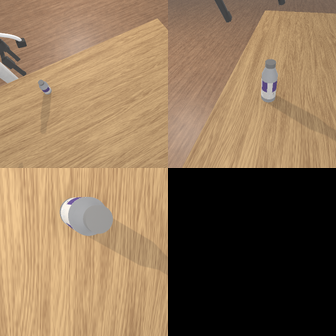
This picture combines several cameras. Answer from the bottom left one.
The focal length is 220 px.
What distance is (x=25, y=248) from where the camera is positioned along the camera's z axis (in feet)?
1.191

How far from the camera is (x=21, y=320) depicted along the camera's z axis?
0.388 m

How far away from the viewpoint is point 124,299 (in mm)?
426

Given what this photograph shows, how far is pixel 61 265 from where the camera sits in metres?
0.382

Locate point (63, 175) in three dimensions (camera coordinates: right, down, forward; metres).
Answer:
(-0.032, -0.121, 0.350)

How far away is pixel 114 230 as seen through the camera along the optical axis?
39.0 cm

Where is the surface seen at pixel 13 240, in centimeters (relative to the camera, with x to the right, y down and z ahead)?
(-10.9, -1.8, 35.6)

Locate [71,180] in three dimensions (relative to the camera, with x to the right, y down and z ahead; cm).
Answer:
(-1.9, -11.5, 35.4)

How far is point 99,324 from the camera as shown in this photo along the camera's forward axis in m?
0.425

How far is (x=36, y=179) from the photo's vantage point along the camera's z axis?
0.343 m

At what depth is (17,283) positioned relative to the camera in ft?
1.222

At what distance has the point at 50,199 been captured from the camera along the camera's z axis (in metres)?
0.354
